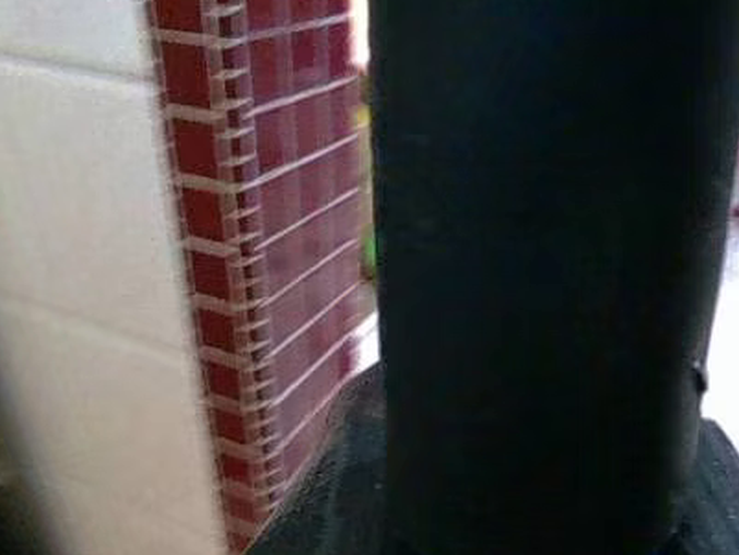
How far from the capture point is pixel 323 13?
59.1 cm

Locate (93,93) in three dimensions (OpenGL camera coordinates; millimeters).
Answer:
(-209, 139, -607)

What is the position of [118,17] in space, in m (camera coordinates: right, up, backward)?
(-0.174, 0.181, -0.560)

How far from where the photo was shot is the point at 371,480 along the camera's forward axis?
6.4 cm

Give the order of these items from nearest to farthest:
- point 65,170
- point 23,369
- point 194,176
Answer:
1. point 194,176
2. point 65,170
3. point 23,369

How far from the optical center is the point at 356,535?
5.9 centimetres

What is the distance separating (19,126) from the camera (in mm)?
672

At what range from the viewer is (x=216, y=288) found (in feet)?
1.997

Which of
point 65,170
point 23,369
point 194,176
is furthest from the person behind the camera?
point 23,369

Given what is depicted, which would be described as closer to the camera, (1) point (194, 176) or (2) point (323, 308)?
(1) point (194, 176)

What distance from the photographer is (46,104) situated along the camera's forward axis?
64.1 centimetres

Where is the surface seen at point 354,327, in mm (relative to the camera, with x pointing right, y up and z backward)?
(-15, -51, -762)

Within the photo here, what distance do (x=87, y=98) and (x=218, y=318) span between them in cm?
19.4

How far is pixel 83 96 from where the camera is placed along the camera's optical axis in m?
0.615

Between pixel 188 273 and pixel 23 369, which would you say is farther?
pixel 23 369

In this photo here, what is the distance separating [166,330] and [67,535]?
17.23 inches

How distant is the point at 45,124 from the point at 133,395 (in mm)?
263

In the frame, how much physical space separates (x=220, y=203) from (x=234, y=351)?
127mm

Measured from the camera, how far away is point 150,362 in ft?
2.348

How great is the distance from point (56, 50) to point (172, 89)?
12.4 centimetres

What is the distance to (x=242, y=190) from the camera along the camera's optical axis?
1.828ft

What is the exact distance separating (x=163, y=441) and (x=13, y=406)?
23.8cm

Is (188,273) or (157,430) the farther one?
(157,430)
